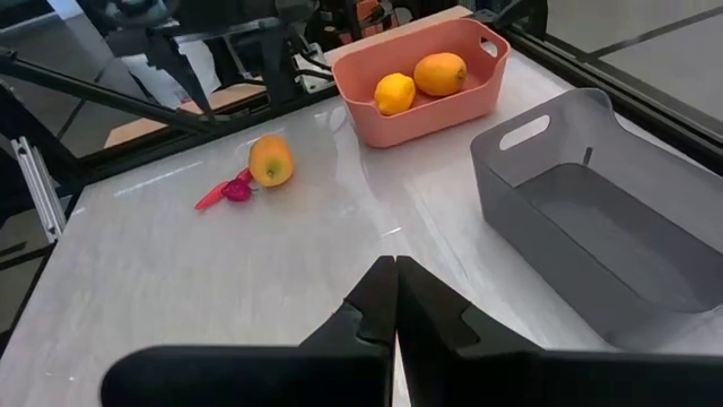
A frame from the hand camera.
the orange-brown plastic bin seen at (455,35) real width ... 0.200 m.
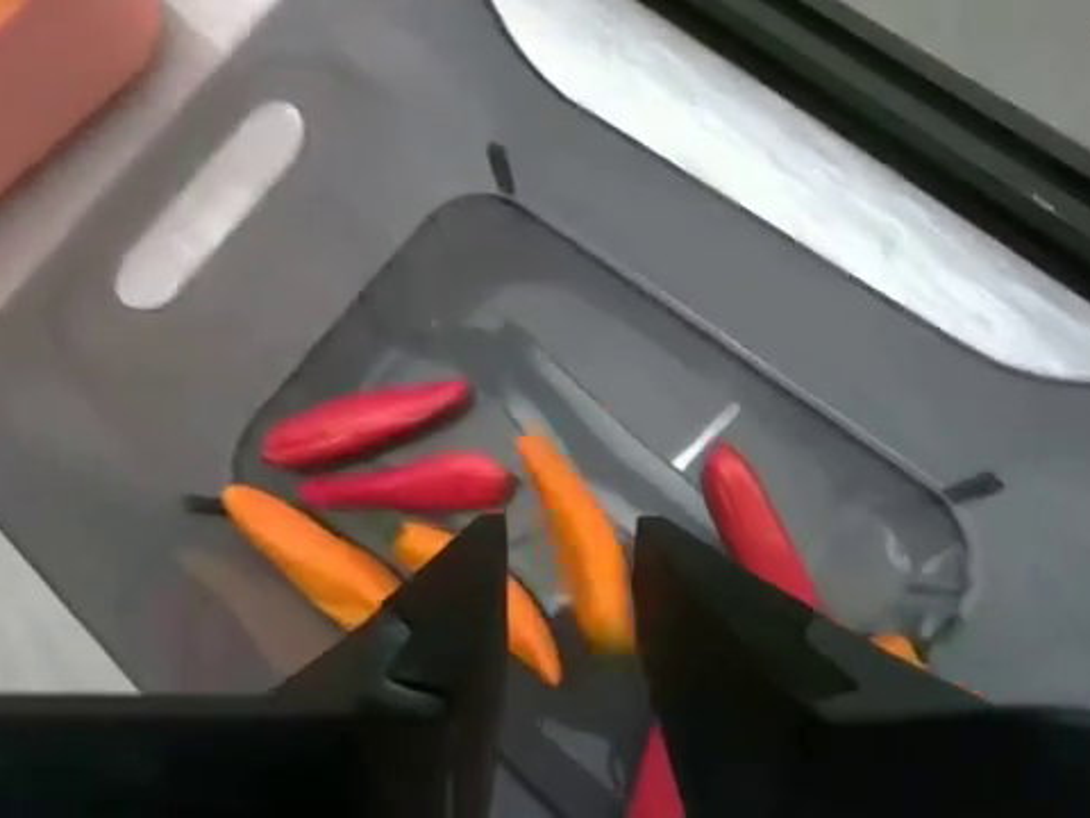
the red pepper seen at (359,421) real width ... 0.016 m.
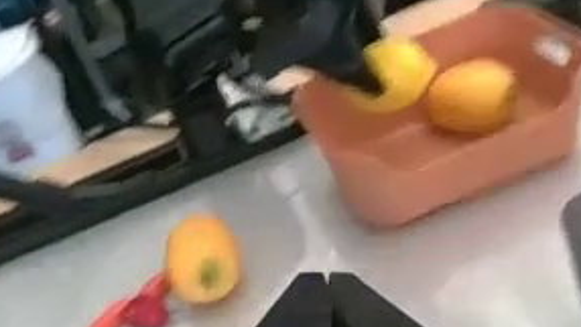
the fruit seen at (200,242) real width ... 0.051 m.
